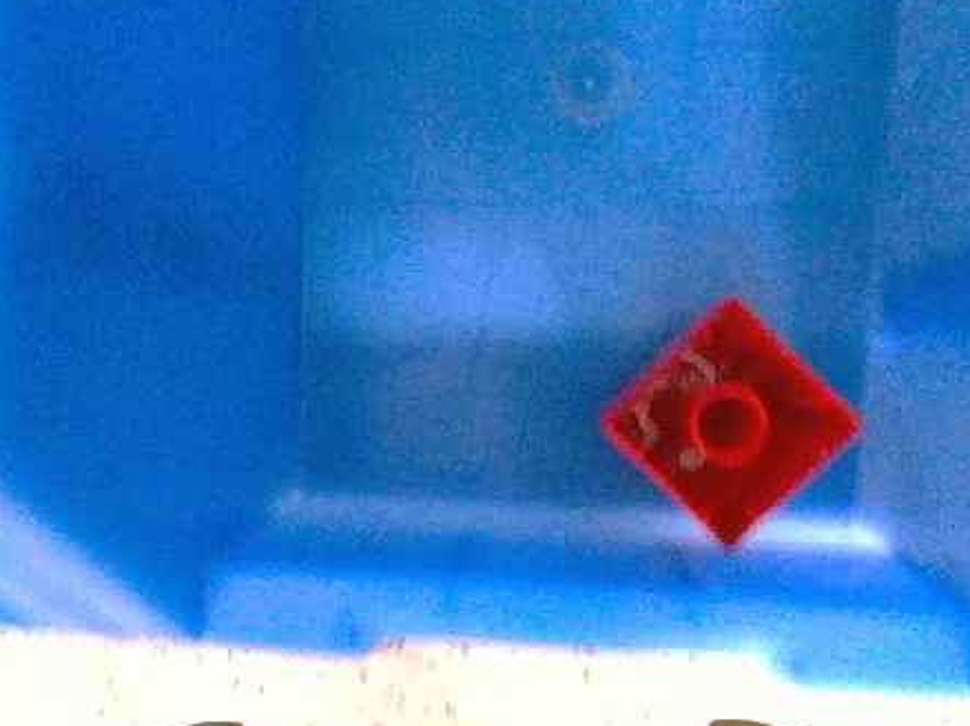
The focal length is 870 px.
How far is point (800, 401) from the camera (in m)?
0.15
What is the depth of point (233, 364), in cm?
16.0
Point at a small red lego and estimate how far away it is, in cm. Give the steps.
Position in the image: (731, 423)
Opposite edges: (664, 490), (796, 359)
Apparent span = sqrt((796 - 664)^2 + (490 - 359)^2) = 186 px
Physical span ≈ 3.2 cm
Depth = focal length * physical span / apparent span = 870 * 3.2 / 186 = 15.0 cm
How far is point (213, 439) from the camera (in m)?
0.15
